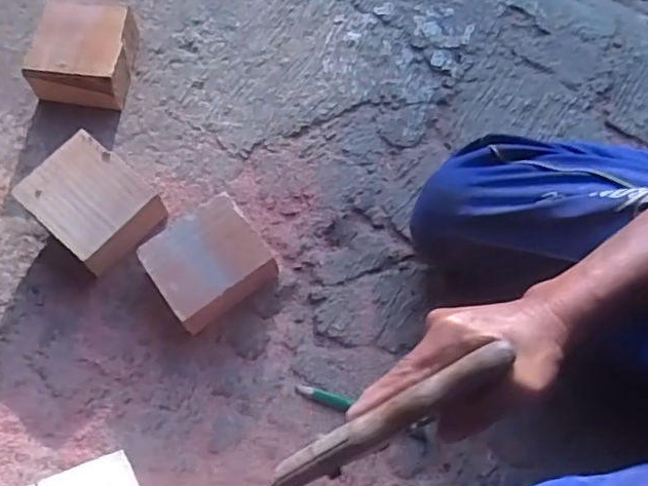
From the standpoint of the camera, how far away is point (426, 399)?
391 millimetres

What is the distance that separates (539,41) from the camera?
81.9 centimetres

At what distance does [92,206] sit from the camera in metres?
0.673

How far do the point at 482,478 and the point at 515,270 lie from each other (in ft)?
0.708

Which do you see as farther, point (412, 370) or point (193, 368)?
point (193, 368)

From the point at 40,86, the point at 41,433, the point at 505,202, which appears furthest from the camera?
the point at 40,86

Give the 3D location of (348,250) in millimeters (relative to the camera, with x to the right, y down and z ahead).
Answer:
(28, 8, 722)

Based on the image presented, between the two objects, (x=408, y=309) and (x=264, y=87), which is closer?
(x=408, y=309)

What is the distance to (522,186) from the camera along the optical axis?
59.2 cm

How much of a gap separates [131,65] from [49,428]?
45.8 cm

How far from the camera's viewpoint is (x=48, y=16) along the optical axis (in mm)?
775

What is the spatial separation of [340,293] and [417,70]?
30.8cm

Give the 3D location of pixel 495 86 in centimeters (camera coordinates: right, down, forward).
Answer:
(21.4, -19.4, 79.3)

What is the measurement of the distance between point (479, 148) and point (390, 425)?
0.352 metres

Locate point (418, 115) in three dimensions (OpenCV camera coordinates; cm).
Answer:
(11.6, -15.7, 78.2)

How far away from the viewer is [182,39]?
83.1 cm

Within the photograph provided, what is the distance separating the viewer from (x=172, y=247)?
0.668 meters

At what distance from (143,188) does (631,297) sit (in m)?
0.486

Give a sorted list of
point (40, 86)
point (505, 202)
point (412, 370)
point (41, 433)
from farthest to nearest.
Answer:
1. point (40, 86)
2. point (41, 433)
3. point (505, 202)
4. point (412, 370)

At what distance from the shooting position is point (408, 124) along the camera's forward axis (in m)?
0.778

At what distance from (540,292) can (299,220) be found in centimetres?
34.1

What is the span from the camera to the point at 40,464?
2.088 ft
